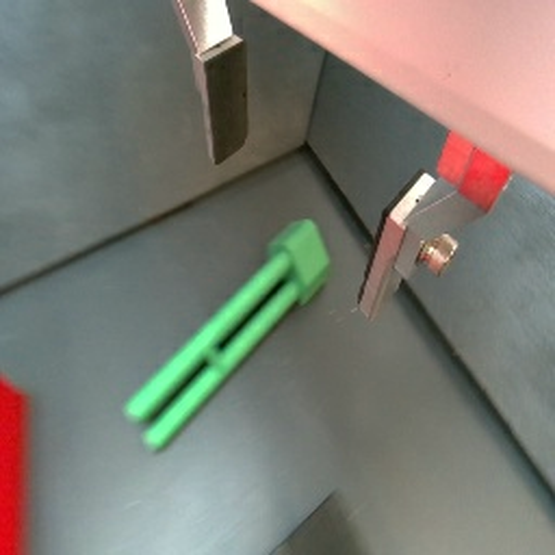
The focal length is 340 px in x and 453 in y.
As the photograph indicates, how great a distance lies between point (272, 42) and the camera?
0.973ft

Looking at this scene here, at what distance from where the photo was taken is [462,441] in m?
0.217

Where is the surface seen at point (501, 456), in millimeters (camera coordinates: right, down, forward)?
(147, 84, 214)

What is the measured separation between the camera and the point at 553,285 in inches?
8.07

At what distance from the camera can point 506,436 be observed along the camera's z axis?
219 mm

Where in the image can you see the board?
(11, 467)

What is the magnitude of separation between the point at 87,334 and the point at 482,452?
0.895 feet

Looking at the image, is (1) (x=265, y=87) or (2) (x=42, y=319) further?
(1) (x=265, y=87)

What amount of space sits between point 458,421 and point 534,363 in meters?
0.052

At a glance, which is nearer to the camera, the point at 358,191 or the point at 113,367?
the point at 113,367

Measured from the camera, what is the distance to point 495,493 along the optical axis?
204 millimetres

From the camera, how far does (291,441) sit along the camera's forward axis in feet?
0.703

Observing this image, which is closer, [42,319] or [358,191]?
[42,319]

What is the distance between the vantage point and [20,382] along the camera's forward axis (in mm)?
225

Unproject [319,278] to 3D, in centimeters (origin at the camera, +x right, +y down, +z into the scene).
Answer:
(3.6, -0.1, 24.9)

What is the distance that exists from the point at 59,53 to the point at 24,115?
42 millimetres

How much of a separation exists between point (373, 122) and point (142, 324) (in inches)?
8.73

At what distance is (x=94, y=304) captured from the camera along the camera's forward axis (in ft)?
0.829
